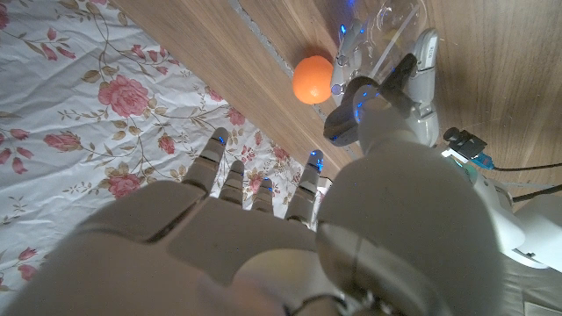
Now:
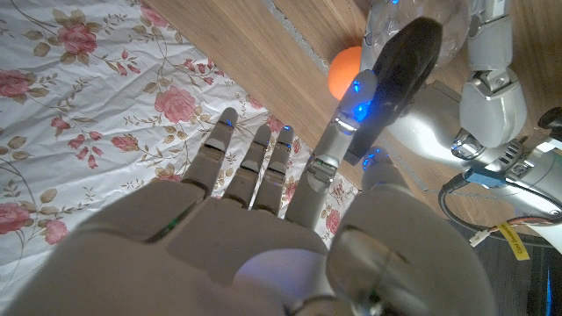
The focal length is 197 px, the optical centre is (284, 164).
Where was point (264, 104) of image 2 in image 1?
[225, 97]
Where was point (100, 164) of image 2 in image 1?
[31, 168]
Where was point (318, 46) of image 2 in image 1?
[282, 50]
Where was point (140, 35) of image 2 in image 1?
[70, 11]
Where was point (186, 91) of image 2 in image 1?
[137, 82]
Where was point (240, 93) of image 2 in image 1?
[198, 84]
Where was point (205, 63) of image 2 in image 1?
[157, 50]
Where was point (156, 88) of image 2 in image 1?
[99, 77]
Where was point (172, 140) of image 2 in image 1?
[123, 137]
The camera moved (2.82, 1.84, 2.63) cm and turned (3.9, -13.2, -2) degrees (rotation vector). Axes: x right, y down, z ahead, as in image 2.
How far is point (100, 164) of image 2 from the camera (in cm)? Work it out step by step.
In image 1: (31, 168)
Lens distortion: small
Corrected for the turn = (31, 168) rotated by (-3.9, 13.2, 2) degrees = (125, 173)
Shift in x = 125 − 100 = 25 px
Pixels from centre = 125 − 284 = -159 px
Depth = (focal length × move right − pixels from centre × move ahead) ÷ shift = (197 × 2.82 − (-159) × 2.63) ÷ 25 = (555.54 − (-418.17)) ÷ 25 = 973.71 ÷ 25 = 38.9 cm
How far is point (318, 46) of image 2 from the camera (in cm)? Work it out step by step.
In image 1: (282, 50)
Lens distortion: small, but non-square pixels can throw off triangulation
Estimated depth ≈ 33.0 cm
